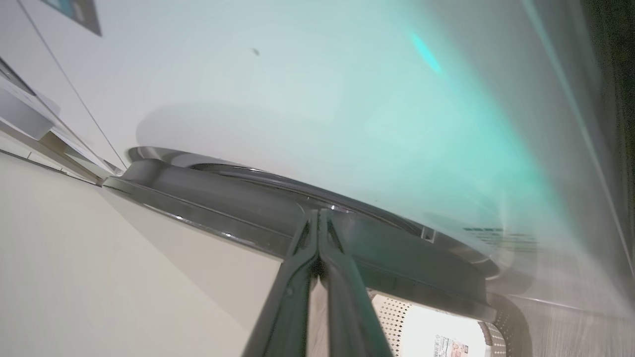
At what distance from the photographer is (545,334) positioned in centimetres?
46.3
